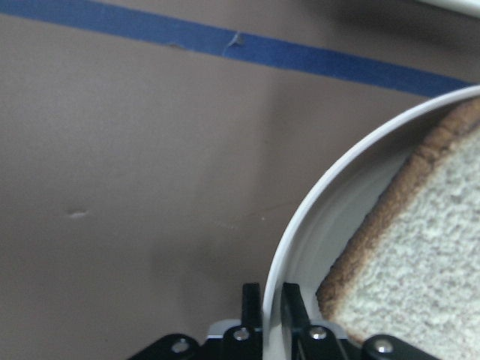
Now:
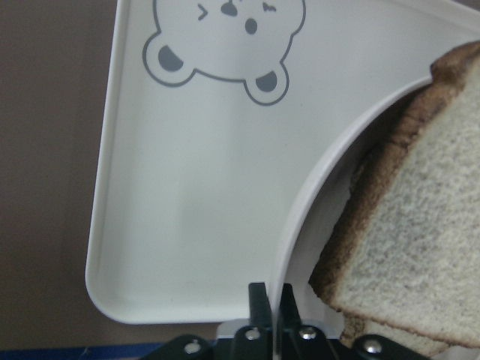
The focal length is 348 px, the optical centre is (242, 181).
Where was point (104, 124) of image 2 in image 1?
out of view
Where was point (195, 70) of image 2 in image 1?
out of view
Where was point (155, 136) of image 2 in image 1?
out of view
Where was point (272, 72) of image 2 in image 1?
out of view
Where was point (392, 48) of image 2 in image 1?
out of view
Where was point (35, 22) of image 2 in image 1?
out of view
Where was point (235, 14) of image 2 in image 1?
out of view
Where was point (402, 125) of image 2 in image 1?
moved
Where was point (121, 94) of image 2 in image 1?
out of view
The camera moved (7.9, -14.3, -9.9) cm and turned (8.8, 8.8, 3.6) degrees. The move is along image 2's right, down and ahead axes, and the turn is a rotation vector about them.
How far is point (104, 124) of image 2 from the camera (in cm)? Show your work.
Match in image 1: out of view, so can't triangulate
Estimated depth ≈ 21.7 cm
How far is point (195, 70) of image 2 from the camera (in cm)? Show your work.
Match in image 1: out of view, so can't triangulate
Estimated depth ≈ 23.6 cm
